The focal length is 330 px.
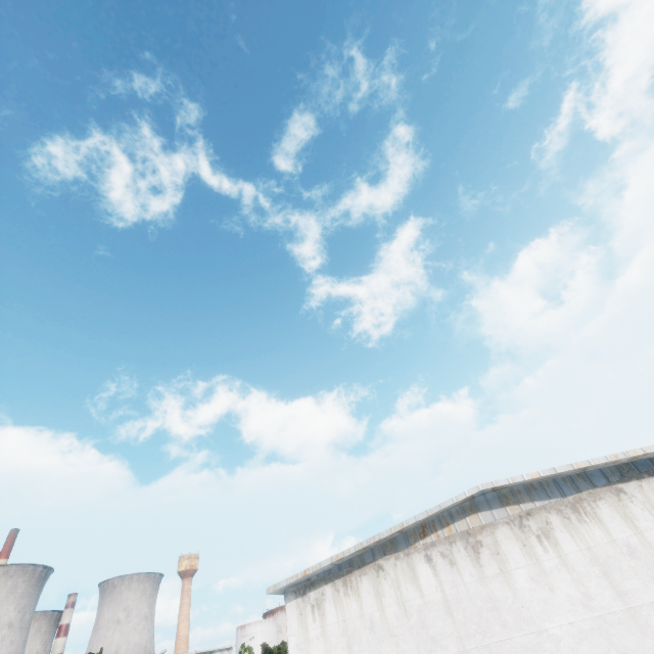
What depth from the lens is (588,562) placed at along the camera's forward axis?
30.9 feet

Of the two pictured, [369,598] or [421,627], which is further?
[369,598]

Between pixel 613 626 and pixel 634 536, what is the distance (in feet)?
7.78

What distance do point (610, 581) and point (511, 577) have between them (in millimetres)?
2473

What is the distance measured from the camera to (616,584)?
896cm

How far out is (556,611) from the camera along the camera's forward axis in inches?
360

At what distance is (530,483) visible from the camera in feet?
36.2

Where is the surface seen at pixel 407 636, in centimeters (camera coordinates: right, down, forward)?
(249, 959, 1015)

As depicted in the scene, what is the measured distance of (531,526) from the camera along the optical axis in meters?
10.4

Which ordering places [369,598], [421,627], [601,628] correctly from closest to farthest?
[601,628] → [421,627] → [369,598]

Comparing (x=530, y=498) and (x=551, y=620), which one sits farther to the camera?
(x=530, y=498)

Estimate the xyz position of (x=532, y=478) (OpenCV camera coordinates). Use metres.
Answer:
(6.70, 4.93, 10.63)

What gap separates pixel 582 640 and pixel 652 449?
18.4 ft

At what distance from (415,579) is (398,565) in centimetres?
66

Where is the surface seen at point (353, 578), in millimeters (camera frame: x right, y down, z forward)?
(926, 8949, 11617)

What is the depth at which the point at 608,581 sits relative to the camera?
9047 millimetres

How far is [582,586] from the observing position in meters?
9.20

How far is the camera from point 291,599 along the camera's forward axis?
12062mm

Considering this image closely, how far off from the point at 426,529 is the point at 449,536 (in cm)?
76

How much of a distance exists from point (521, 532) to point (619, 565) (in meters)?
2.36

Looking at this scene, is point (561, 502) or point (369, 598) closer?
point (561, 502)

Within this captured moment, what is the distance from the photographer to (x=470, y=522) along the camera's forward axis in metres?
11.1

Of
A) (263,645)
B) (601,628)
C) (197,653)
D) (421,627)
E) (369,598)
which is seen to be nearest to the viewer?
(601,628)
